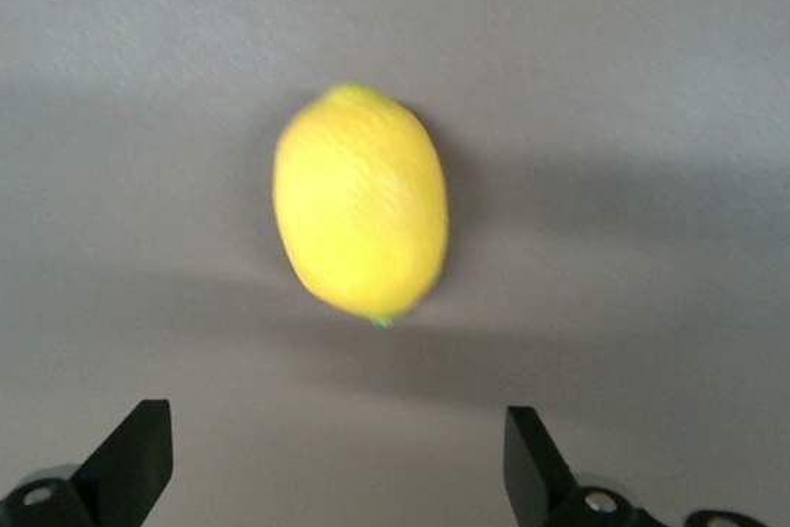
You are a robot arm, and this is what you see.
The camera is twenty-four centimetres above the work surface.
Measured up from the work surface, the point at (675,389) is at zero centimetres.
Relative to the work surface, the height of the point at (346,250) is six centimetres.
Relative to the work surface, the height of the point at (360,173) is six centimetres.
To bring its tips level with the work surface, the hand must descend nine centimetres.
